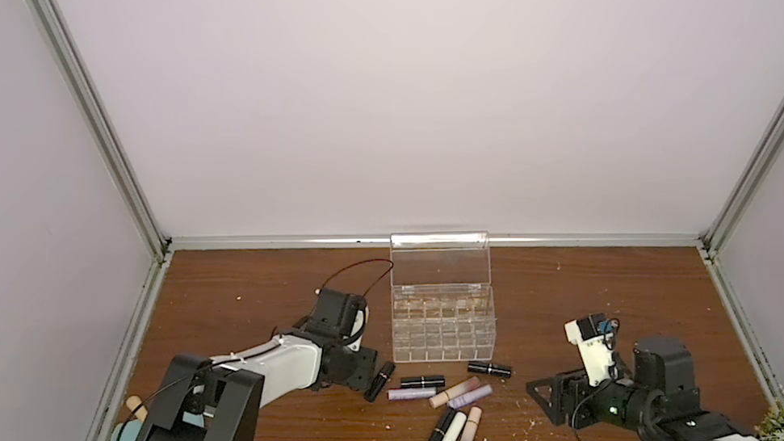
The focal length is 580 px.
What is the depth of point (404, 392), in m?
0.99
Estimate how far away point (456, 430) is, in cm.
94.8
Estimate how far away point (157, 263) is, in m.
1.27
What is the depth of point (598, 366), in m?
0.77
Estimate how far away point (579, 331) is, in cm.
78.5
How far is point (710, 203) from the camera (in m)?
1.17
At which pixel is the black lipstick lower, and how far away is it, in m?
(446, 413), 0.967 m
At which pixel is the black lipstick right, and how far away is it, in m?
(475, 365), 1.030 m
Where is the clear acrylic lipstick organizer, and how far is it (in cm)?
(442, 296), 108.3 cm
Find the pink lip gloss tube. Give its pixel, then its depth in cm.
(471, 430), 95.1 cm
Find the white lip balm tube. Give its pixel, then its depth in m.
(455, 424), 0.953 m
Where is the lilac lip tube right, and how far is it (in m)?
(480, 392), 0.991 m
